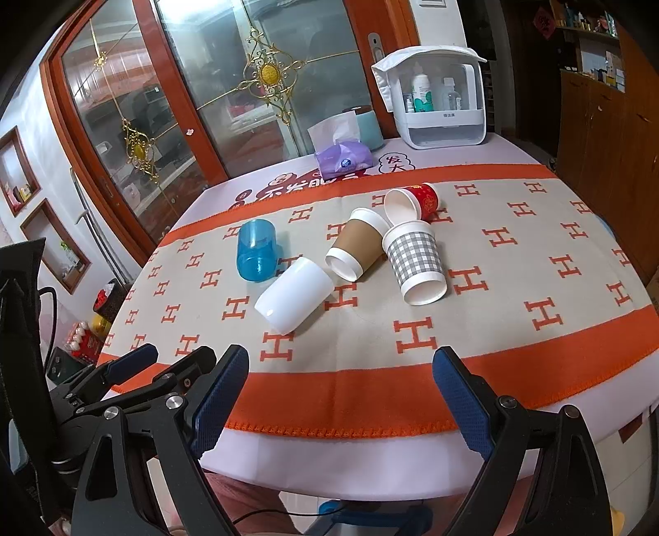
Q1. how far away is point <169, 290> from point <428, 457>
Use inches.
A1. 22.3in

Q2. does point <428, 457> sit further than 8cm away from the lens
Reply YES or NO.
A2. YES

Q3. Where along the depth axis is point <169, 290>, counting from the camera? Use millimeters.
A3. 470mm

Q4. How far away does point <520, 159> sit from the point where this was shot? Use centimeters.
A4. 48.8cm

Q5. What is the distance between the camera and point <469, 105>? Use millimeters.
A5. 489mm

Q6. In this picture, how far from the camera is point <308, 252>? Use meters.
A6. 0.422m

